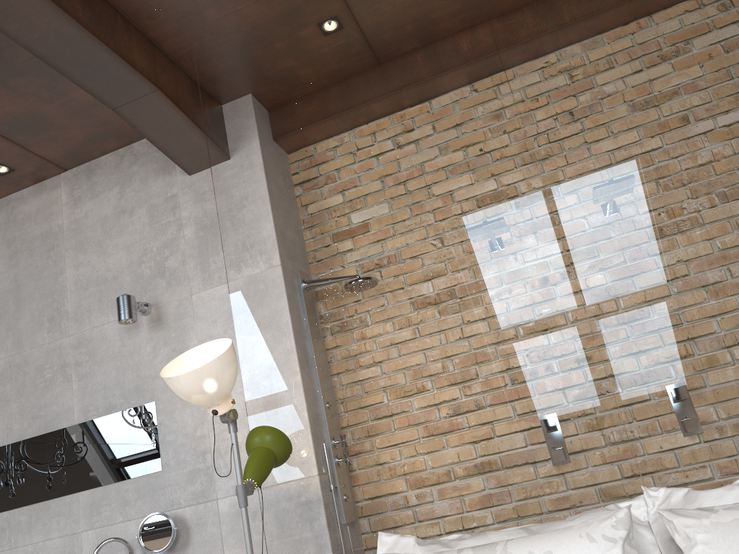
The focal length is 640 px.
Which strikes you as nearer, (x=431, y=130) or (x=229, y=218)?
(x=431, y=130)

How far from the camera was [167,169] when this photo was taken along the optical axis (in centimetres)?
395

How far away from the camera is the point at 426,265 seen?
2.56 metres

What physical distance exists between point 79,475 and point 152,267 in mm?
1232

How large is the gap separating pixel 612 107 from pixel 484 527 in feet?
5.39

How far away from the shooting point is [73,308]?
12.9 feet

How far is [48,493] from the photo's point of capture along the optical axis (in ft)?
11.9

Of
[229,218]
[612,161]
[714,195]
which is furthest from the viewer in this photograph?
[229,218]

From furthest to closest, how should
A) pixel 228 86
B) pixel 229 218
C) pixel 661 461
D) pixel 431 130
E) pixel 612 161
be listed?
pixel 228 86, pixel 229 218, pixel 431 130, pixel 612 161, pixel 661 461

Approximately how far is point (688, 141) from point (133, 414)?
3056 millimetres

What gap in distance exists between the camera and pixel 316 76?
117 inches

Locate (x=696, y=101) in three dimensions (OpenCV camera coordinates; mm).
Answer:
(1211, -652, 2374)

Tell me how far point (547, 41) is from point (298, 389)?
1.75 m

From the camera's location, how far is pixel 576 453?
221cm

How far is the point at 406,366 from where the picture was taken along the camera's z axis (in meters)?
2.48

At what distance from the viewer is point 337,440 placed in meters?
2.50

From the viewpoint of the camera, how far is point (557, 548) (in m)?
1.68

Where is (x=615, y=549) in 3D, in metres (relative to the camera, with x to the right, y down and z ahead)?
(0.63, 0.70, 1.64)

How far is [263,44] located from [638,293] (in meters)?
2.08

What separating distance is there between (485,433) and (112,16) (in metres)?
2.52

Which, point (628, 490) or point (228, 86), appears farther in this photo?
point (228, 86)

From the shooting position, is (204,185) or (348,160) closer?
(348,160)

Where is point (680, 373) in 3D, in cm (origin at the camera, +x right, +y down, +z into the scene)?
(105, 33, 217)
